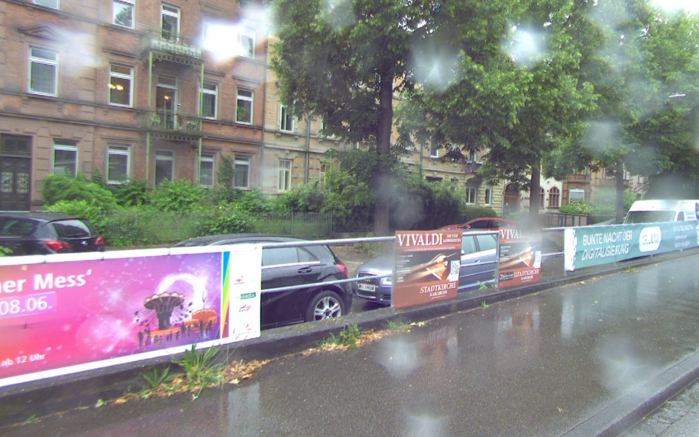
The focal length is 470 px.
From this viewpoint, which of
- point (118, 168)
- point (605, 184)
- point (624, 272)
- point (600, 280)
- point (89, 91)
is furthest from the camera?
point (605, 184)

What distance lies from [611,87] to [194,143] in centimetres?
2098

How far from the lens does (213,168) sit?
86.3 feet

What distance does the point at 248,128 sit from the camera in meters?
27.2

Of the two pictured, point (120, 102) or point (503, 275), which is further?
point (120, 102)

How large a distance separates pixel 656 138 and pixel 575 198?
2589cm

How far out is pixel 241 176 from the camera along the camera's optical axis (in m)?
28.0

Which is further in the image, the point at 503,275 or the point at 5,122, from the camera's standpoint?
the point at 5,122

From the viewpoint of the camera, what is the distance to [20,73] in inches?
814

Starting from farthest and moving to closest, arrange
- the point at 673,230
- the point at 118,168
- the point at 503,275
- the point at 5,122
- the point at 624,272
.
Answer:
the point at 118,168
the point at 5,122
the point at 673,230
the point at 624,272
the point at 503,275

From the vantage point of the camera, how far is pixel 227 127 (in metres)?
26.4

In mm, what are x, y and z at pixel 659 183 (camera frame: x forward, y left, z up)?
(36422, -25091, 2720)

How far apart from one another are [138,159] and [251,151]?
5.97m

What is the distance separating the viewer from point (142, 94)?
23731 mm

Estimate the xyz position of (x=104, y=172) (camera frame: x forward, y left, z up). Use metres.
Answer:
(22.94, 11.42, 2.08)

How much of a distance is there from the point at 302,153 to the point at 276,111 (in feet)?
9.63

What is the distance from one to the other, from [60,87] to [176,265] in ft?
71.8

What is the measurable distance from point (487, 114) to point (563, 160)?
2157 cm

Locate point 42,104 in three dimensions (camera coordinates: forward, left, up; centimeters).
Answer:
(2127, 1321, 473)

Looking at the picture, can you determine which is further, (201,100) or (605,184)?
(605,184)

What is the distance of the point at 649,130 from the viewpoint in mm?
26283

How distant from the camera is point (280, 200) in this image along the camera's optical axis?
79.0 ft

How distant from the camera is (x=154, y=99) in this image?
28.1m
